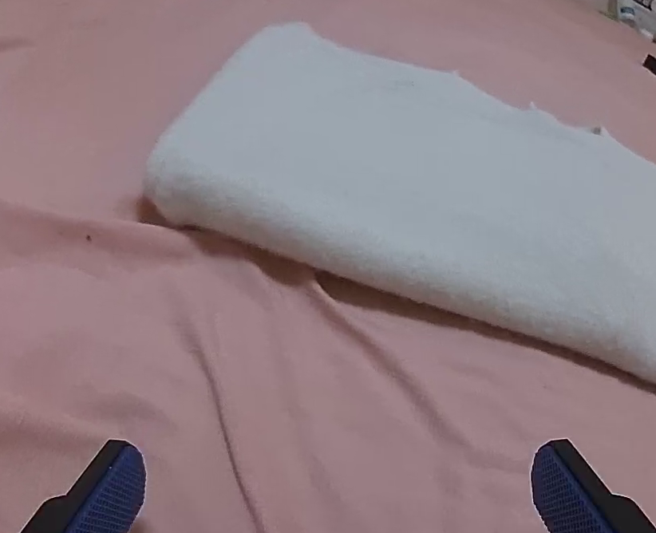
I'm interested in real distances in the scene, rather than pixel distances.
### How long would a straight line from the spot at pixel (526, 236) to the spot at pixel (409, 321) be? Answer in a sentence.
The spot at pixel (409, 321) lies at a distance from the spot at pixel (526, 236) of about 8.1 cm.

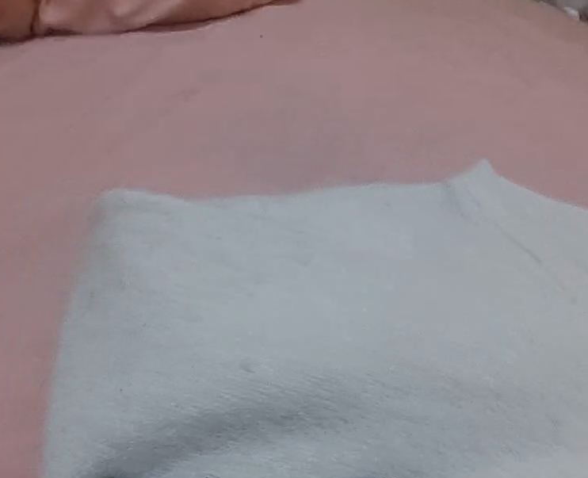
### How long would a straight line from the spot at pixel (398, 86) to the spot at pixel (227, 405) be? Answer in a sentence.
The spot at pixel (227, 405) lies at a distance from the spot at pixel (398, 86) of about 30.0 cm.

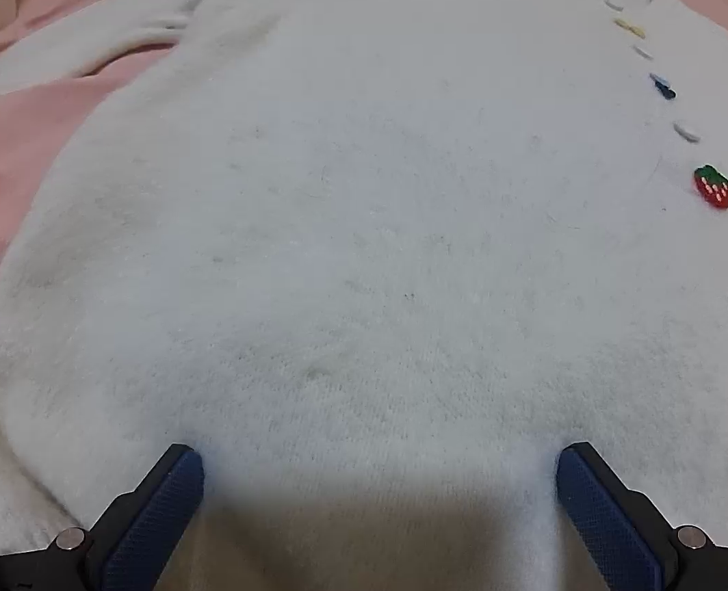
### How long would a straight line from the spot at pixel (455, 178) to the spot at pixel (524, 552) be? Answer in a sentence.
The spot at pixel (524, 552) lies at a distance from the spot at pixel (455, 178) of about 10.8 cm.

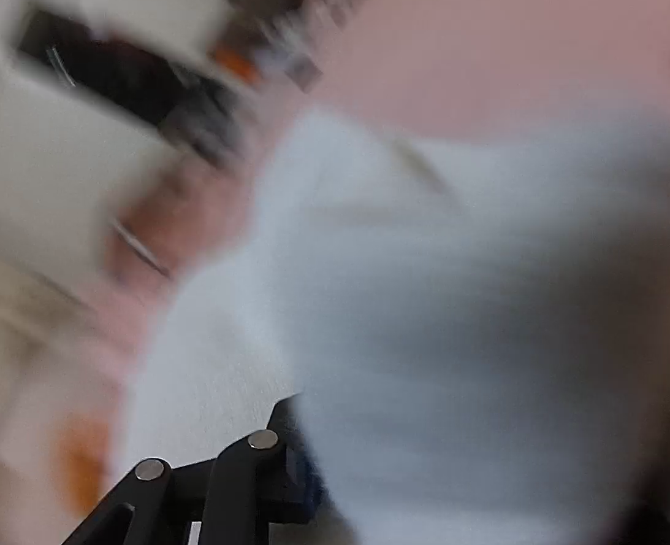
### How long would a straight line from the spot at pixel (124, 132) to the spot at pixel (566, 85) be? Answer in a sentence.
The spot at pixel (566, 85) lies at a distance from the spot at pixel (124, 132) of about 166.5 cm.

